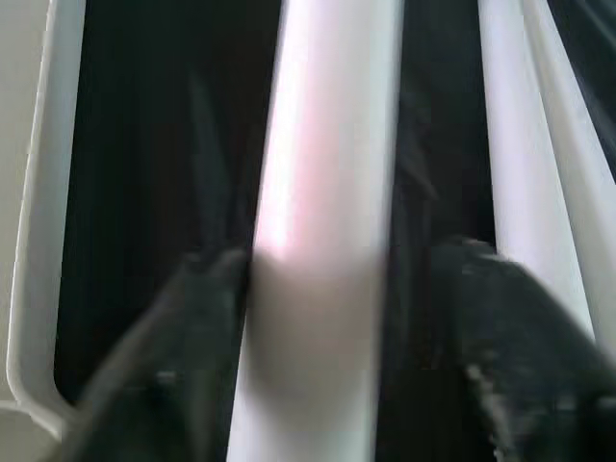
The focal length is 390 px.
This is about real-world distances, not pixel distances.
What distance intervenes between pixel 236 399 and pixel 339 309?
1.22 inches

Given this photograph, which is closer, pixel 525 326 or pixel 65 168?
pixel 525 326

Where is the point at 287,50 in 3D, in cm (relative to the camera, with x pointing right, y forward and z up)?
(-0.5, 9.9, 4.5)

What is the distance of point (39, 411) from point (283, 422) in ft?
0.266

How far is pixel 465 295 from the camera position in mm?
74

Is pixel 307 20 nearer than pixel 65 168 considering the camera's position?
Yes

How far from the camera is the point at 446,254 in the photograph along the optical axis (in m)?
0.090

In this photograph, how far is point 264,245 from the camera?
9.1cm

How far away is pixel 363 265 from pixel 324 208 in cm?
1.5

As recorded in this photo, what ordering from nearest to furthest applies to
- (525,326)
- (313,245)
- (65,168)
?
(525,326), (313,245), (65,168)

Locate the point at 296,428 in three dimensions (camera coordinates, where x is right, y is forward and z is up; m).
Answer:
(-0.002, 0.081, -0.043)

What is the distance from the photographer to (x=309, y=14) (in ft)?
0.324

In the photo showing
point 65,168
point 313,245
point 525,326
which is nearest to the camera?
point 525,326

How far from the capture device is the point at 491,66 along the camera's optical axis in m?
0.238

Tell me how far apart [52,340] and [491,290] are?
0.130m

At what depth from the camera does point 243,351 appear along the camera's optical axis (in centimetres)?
8.7

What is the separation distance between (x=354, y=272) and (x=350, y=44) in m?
0.056

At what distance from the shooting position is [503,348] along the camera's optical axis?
0.199ft

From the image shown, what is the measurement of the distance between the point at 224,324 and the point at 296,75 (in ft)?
0.200

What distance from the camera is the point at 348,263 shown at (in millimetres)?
85

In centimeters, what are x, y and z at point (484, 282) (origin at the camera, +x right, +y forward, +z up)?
(3.3, 7.3, -1.1)

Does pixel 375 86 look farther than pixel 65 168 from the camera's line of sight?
No

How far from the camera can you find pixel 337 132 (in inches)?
3.61
